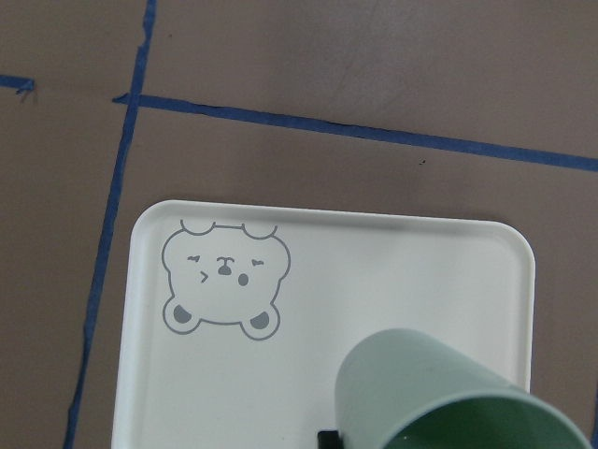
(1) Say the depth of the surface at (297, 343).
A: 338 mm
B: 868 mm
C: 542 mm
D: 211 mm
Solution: A
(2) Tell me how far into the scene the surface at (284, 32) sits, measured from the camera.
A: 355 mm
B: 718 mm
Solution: A
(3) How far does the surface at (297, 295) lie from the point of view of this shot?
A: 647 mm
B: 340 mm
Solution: B
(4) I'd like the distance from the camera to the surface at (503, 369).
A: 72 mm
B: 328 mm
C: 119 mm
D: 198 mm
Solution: B
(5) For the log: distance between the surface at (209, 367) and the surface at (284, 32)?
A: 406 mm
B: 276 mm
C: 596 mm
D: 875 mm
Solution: B
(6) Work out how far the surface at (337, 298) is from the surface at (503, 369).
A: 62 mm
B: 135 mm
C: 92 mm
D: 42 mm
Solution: B
